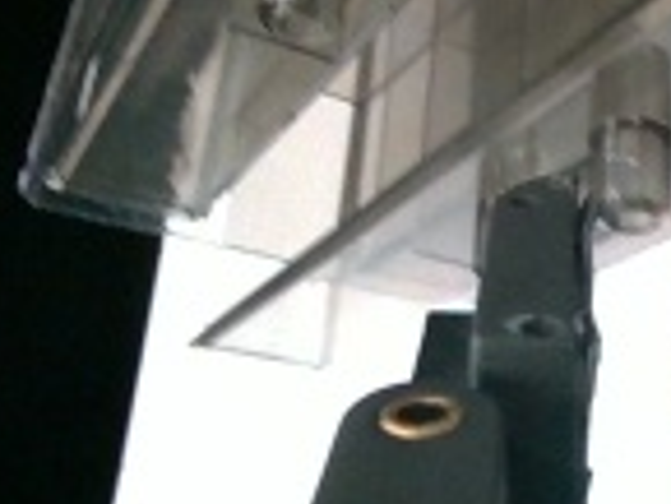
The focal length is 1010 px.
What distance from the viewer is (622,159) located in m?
0.09

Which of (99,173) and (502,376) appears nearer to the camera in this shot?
(502,376)

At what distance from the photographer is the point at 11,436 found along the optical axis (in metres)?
1.22

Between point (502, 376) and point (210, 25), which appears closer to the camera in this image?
point (502, 376)

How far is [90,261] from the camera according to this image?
130.2cm

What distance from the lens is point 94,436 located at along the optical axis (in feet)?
4.12

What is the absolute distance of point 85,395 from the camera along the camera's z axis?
49.67 inches

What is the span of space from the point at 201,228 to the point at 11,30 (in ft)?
3.94

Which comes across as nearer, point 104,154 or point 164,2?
point 164,2

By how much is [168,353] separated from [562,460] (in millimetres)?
511

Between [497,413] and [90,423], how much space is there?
1.24 m

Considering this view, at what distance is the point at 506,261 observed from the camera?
0.267ft

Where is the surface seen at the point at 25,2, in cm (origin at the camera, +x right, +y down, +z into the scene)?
(-38.2, -31.8, 134.9)

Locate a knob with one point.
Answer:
(631, 136)

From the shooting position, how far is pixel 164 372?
570 millimetres

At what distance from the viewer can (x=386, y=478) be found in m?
0.06

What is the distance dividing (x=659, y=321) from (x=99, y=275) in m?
1.17

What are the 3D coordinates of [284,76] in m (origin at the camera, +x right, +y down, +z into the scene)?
(-0.008, -0.028, 0.165)
